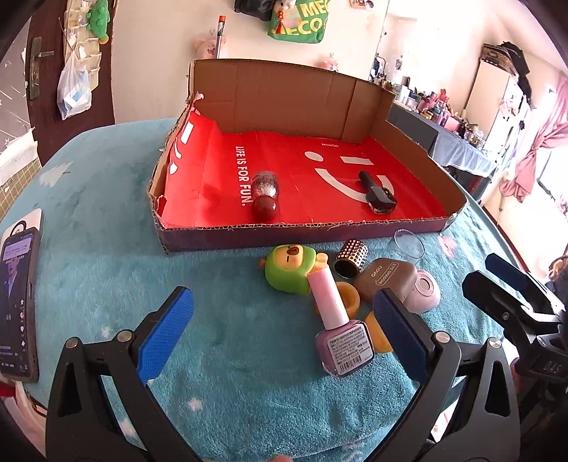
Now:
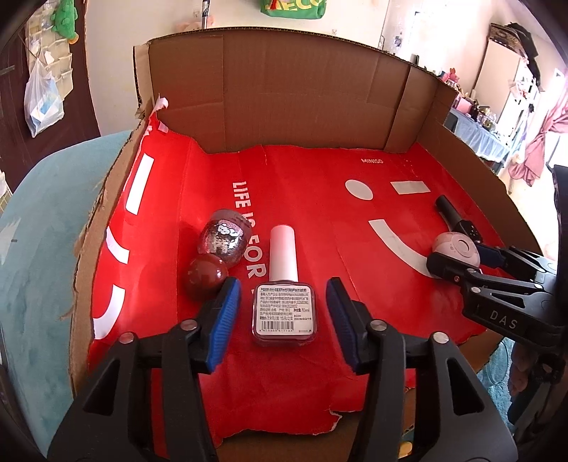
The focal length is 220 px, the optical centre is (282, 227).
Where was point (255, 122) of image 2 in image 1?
[252, 115]
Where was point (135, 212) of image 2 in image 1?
[185, 144]
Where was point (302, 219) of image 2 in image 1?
[273, 163]
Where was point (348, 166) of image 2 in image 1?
[311, 146]
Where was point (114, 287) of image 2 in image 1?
[174, 163]
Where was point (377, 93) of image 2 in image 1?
[332, 99]
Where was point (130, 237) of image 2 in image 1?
[182, 151]
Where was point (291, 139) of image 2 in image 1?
[275, 128]
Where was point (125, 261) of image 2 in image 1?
[179, 158]
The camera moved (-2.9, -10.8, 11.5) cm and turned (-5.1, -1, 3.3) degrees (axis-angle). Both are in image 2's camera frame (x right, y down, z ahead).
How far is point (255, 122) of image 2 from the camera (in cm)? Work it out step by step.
In image 1: (252, 115)
Lens distortion: too large to triangulate
Depth by eye ≈ 21.0 cm
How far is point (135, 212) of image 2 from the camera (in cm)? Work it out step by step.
In image 1: (185, 144)
Lens distortion: too large to triangulate
Depth by eye ≈ 11.9 cm
